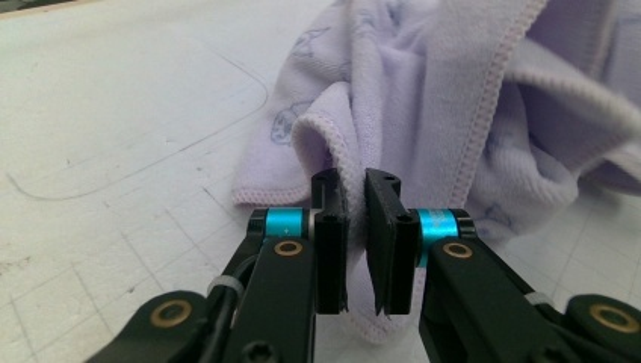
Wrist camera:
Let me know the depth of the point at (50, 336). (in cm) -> About 11.0 centimetres from the camera.
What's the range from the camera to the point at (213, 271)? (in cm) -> The depth is 13.1 centimetres.
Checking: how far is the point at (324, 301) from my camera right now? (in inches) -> Its depth is about 3.2 inches.
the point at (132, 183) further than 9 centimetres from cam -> Yes
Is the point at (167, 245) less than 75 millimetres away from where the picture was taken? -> No
